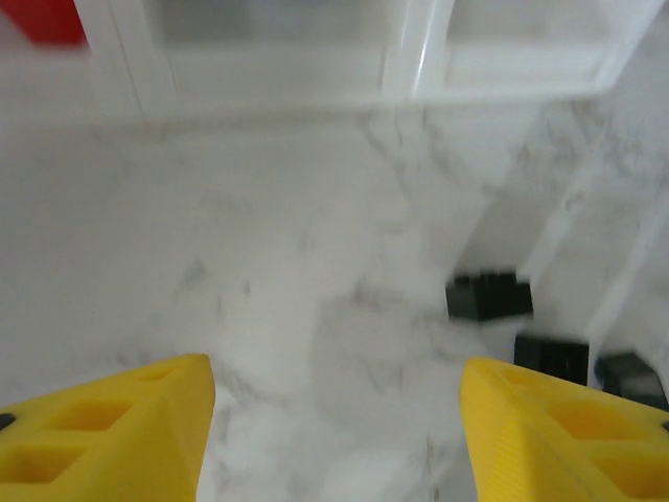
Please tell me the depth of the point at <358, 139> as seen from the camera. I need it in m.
0.223 m

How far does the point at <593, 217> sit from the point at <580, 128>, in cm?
5.6 cm

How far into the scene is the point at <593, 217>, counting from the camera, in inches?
9.9 in

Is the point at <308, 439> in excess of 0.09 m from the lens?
yes

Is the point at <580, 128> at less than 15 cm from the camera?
no

